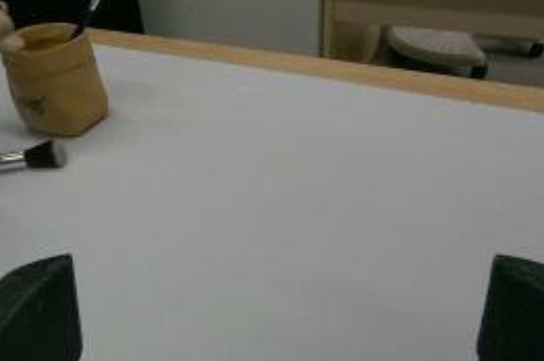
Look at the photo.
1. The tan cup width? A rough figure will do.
about 8 centimetres
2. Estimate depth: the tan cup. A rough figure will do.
about 37 centimetres
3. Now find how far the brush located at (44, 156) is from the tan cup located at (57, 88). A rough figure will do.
about 6 centimetres
